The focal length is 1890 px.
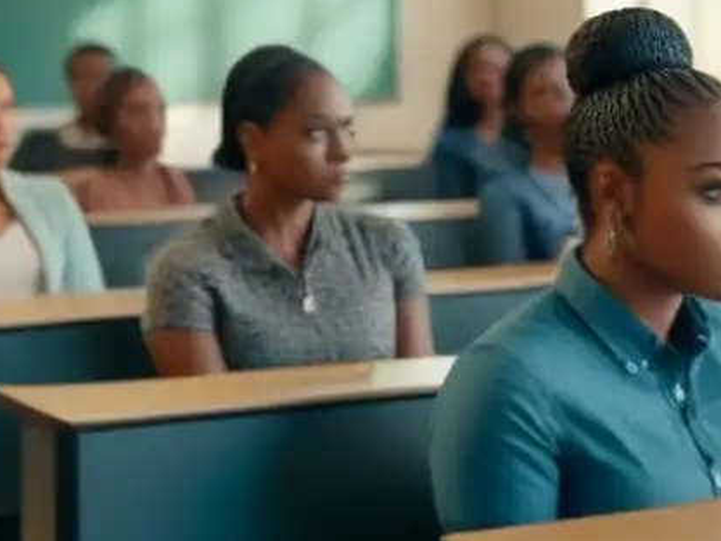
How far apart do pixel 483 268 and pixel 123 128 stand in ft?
4.44

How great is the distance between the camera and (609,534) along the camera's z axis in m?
1.65

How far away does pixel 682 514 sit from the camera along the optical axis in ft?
5.65

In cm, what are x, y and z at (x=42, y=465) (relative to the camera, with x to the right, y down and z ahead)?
(-41, 25, 245)

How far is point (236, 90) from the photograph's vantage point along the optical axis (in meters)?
3.07

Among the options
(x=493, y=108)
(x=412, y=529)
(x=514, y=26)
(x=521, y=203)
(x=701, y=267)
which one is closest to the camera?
(x=701, y=267)

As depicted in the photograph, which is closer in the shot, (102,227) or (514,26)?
(102,227)

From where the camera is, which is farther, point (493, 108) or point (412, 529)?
point (493, 108)

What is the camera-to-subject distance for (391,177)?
20.1 ft

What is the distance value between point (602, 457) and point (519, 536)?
25 cm

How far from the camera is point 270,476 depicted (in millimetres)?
2490

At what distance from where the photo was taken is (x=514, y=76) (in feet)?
15.4

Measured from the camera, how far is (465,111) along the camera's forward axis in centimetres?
598

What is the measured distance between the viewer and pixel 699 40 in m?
7.41

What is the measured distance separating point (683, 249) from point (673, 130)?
115 millimetres

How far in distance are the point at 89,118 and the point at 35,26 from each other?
1.31 meters

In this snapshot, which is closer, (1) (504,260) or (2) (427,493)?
(2) (427,493)

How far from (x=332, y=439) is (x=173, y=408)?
222 millimetres

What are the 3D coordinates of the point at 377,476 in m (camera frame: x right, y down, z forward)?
(0.02, 0.27, 2.55)

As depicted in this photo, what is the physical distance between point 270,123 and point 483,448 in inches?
48.5

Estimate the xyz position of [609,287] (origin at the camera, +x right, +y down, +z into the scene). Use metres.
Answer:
(0.25, 0.02, 1.94)

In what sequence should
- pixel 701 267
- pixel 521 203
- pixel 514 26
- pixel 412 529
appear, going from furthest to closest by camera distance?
pixel 514 26
pixel 521 203
pixel 412 529
pixel 701 267

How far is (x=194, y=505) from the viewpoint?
8.07 ft
